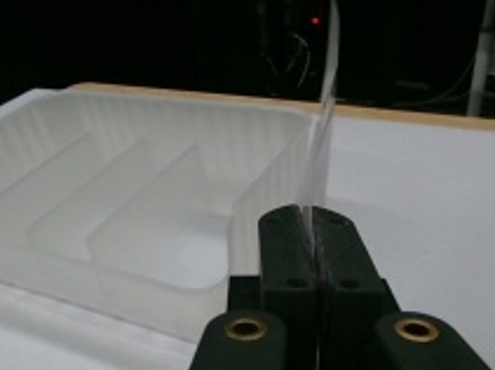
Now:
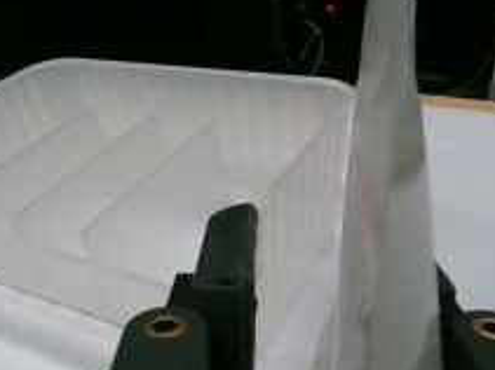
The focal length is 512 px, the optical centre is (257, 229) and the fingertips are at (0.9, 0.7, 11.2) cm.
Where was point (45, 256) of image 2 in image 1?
[57, 261]
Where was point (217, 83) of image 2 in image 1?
[199, 110]
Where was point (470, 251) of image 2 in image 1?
[415, 252]
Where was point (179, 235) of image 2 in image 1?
[169, 240]
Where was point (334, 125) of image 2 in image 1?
[295, 145]
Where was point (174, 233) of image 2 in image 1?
[165, 238]
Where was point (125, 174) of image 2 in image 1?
[122, 190]
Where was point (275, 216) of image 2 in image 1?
[243, 225]
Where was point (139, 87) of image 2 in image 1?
[132, 115]
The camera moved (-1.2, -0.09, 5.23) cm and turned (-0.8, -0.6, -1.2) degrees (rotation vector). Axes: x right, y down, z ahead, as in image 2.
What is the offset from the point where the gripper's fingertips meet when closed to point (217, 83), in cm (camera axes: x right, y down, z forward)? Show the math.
Same point in image 1: (199, 110)
Lens distortion: small, but the point shifts too little to triangulate reliably
Depth by eye ≈ 31.4 cm
Right of the camera = (x − centre x) × depth ÷ focal length = (217 − 257) × 31.4 ÷ 512 = -2.5 cm
Down from the camera = (y − centre y) × depth ÷ focal length = (83 − 229) × 31.4 ÷ 512 = -9.0 cm
From the fingertips = (right, down, depth) − fingertips = (-2.5, -9.0, 31.4) − (0.9, 0.7, 11.2) = (-3.4, -9.7, 20.2) cm
Between the fingers? no
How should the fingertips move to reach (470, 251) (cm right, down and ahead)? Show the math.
Same point in image 1: (415, 252)
Lens distortion: small
Corrected for the turn = (415, 252) rotated by (0.8, 0.6, 1.2) degrees = (420, 248)
Disparity in x = 420 − 470 = -50 px
Pixels from centre = 420 − 257 = 163 px
Depth = (focal length × move right − pixels from centre × move ahead) ÷ disparity = (512 × (-1.2) − 163 × 5.23) ÷ (-50) = (-614.4 − 852.49) ÷ (-50) = -1466.89 ÷ (-50) = 29.3 cm
Right of the camera = (x − centre x) × depth ÷ focal length = (470 − 257) × 29.3 ÷ 512 = 12.2 cm
Down from the camera = (y − centre y) × depth ÷ focal length = (251 − 229) × 29.3 ÷ 512 = 1.3 cm
From the fingertips = (right, down, depth) − fingertips = (12.2, 1.3, 29.3) − (0.9, 0.7, 11.2) = (11.3, 0.6, 18.1) cm
Between the fingers? no
